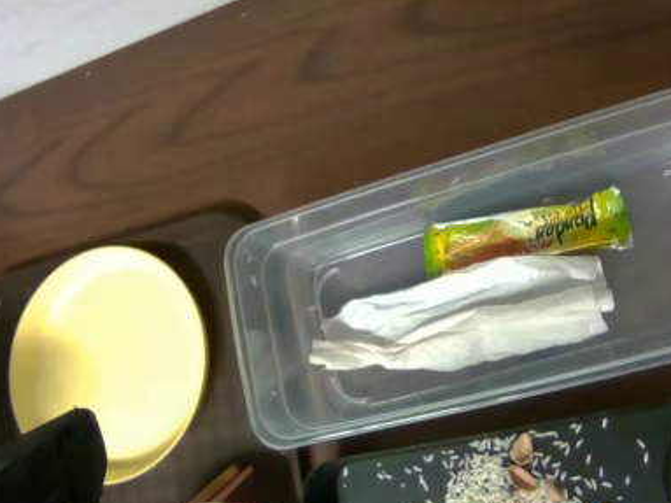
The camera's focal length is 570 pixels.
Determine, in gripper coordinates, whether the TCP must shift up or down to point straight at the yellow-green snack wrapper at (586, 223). down
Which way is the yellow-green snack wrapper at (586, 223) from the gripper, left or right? right
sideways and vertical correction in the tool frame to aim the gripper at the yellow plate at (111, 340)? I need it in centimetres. 22.4 centimetres to the left, then 19.1 centimetres down
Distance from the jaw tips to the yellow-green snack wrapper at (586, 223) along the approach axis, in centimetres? about 26.7 centimetres
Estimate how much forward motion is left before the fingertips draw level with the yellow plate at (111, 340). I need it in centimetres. about 32.5 centimetres
